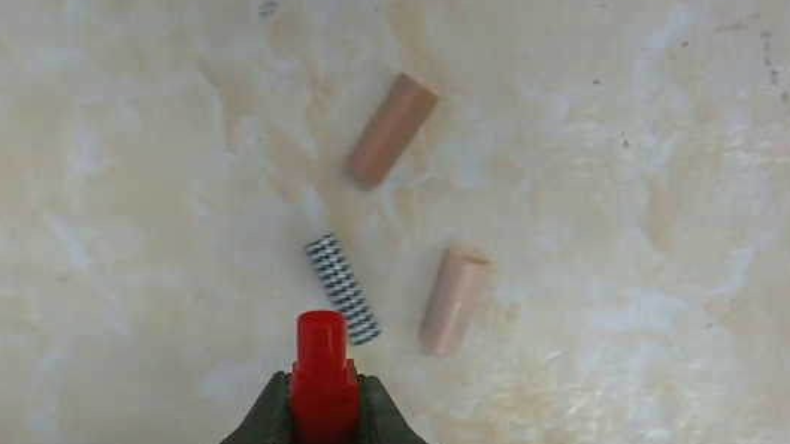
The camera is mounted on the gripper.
the brown cap at pixel (408, 105) depth along approach from the gripper tips: 8 cm
the brown cap at pixel (408, 105) side relative to gripper (left/right): right
